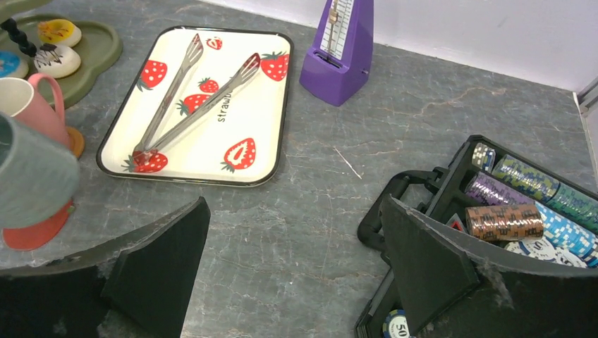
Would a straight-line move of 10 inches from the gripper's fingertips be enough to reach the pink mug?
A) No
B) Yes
A
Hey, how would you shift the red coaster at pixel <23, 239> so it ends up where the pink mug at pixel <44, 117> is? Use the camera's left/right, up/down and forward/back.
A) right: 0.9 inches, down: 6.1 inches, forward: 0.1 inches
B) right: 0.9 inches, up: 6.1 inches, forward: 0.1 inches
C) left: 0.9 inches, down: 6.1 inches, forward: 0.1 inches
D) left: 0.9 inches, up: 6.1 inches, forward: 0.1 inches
B
